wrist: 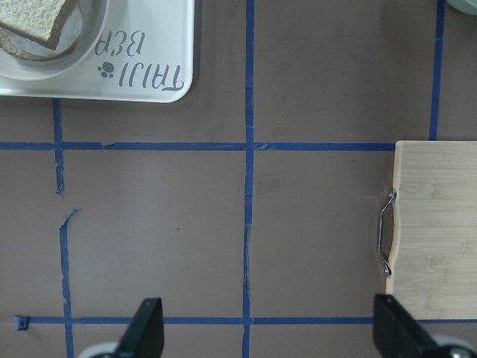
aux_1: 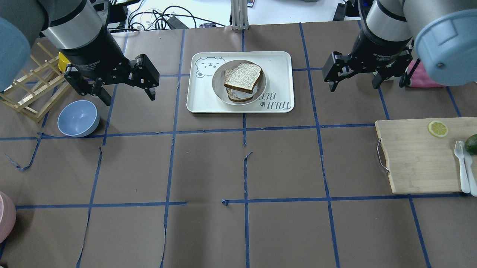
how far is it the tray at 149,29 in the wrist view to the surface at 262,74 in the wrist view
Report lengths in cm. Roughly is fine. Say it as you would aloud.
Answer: fifteen centimetres
